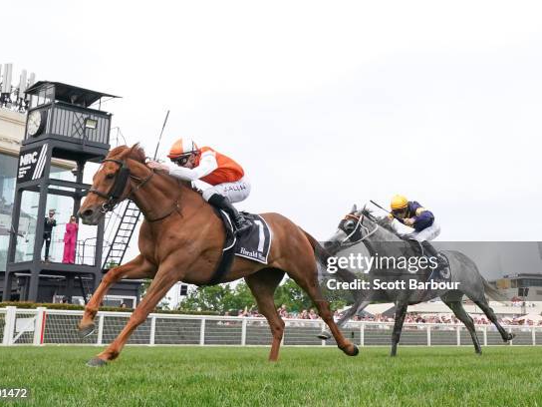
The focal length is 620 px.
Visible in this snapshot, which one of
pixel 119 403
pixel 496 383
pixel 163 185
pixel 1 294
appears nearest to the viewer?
pixel 119 403

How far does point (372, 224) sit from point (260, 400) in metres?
6.31

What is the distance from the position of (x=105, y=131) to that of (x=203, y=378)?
2182 cm

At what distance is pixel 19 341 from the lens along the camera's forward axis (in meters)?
13.2

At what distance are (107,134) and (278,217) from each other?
61.8 feet

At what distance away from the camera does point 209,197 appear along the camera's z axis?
664cm

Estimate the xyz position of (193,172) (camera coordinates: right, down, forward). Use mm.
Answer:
(-800, -325, 6420)

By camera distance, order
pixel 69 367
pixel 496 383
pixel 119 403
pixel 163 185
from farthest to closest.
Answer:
pixel 163 185 > pixel 69 367 > pixel 496 383 > pixel 119 403

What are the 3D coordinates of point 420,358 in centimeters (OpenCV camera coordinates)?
(194, 201, 807)

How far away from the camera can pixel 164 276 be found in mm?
5862

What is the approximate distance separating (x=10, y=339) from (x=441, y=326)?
1456 centimetres

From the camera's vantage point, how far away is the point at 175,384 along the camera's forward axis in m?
4.05

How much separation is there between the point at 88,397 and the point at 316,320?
14.9 meters

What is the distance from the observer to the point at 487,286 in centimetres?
1135

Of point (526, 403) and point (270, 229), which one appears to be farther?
point (270, 229)

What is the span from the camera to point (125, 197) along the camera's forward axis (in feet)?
20.2

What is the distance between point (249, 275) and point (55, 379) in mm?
3518

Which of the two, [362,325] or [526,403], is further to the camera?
[362,325]

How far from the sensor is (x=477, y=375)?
4.99 metres

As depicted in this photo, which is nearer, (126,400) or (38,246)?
(126,400)

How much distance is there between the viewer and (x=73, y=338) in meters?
14.2

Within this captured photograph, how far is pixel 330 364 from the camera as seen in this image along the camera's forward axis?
20.7ft

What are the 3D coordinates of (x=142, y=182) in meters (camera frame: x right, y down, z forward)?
(-1.30, -0.22, 6.29)
